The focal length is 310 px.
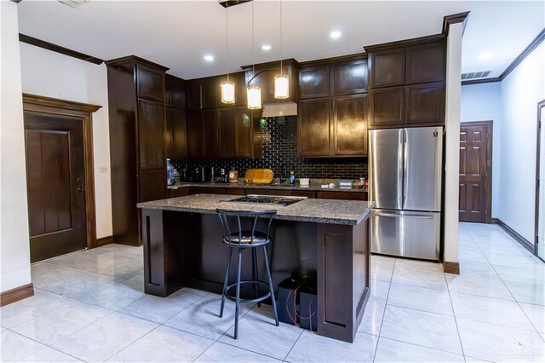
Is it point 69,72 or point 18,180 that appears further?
point 69,72

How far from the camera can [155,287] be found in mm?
2881

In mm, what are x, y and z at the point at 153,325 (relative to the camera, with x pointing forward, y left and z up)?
(2367, 920, -1111)

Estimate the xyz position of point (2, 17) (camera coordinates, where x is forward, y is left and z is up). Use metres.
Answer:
(2.72, 2.40, 1.46)

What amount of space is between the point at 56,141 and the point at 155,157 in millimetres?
1265

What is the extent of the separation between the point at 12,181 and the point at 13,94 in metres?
0.79

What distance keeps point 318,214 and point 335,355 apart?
92 cm

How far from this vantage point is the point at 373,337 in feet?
7.17

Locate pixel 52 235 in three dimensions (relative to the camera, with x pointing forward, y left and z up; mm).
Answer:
(4090, 2946, -724)

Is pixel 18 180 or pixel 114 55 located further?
pixel 114 55

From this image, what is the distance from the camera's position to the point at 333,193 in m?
4.21

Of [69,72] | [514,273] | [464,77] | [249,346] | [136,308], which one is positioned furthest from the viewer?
[464,77]

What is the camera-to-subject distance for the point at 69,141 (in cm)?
425

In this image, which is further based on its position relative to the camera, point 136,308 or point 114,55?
point 114,55

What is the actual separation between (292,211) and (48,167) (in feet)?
11.7

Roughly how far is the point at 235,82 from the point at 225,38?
140 cm

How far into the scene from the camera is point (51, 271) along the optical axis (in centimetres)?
359

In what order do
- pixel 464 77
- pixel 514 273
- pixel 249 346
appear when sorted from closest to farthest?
pixel 249 346, pixel 514 273, pixel 464 77

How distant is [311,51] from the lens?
4.18 m

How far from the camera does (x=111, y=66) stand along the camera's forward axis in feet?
15.1

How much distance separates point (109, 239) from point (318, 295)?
388cm

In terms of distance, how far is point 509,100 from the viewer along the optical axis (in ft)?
17.0

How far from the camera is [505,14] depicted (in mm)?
3213
